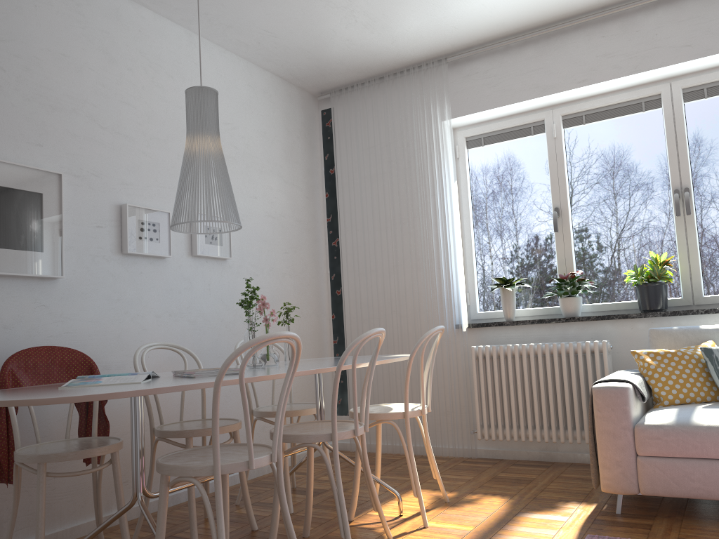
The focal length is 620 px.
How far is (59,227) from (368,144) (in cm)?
250

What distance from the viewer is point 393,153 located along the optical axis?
4747 millimetres

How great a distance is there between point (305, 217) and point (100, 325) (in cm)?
205

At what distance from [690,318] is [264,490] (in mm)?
2751

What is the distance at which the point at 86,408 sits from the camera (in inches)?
112

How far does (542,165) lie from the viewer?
448 cm

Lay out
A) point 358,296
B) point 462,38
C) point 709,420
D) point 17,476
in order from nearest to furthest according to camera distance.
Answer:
point 17,476, point 709,420, point 462,38, point 358,296

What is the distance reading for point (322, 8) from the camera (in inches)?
150

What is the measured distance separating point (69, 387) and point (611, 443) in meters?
2.29

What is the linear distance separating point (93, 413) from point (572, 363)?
2728 mm

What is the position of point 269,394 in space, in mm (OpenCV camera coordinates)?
(-628, 792, 4333)

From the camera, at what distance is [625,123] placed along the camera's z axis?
4.21 meters

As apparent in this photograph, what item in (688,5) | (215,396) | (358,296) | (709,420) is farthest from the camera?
(358,296)

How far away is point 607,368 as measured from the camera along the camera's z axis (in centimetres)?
374

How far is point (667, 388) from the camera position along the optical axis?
10.2 feet

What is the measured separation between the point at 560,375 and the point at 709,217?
137cm

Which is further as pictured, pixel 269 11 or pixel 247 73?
pixel 247 73

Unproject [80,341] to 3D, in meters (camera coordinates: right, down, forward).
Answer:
(-1.40, 0.31, 3.13)

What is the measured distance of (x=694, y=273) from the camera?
3.92 meters

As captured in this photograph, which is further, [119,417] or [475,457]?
[475,457]

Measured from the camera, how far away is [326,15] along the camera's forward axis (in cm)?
390

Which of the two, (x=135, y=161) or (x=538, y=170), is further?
(x=538, y=170)

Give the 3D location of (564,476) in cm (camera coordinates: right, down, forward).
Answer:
(121, 115, 366)
